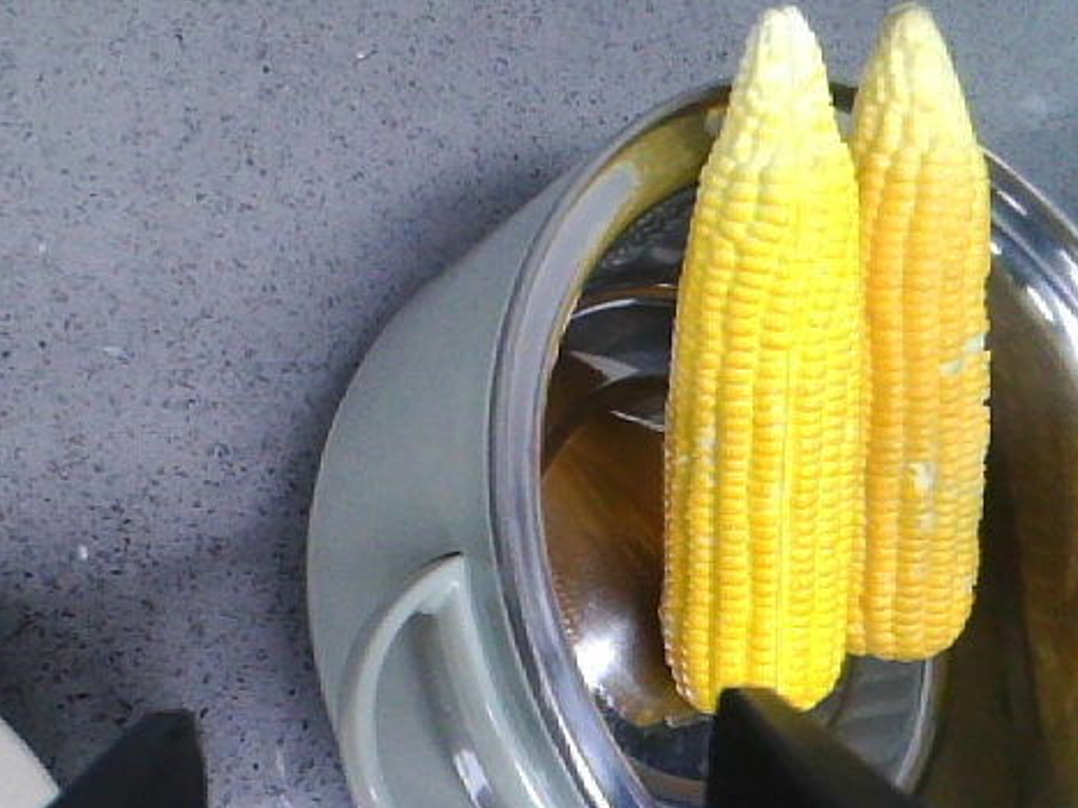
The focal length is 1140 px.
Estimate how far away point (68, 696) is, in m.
0.310
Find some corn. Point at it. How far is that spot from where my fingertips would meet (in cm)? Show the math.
Where the fingertips would meet: at (453, 773), depth ≈ 12.0 cm
Corn: at (762, 453), depth ≈ 27.5 cm
Forward = object depth - fingertip depth = 27.5 - 12.0 = 15.5 cm
Right of the fingertips ≈ 7.5 cm
Down from the fingertips ≈ -3.8 cm
Total distance = √(forward² + right² + down²) = √(15.5² + 7.5² + (-3.8)²) = 17.6 cm
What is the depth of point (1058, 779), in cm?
33.6
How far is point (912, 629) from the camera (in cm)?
32.5
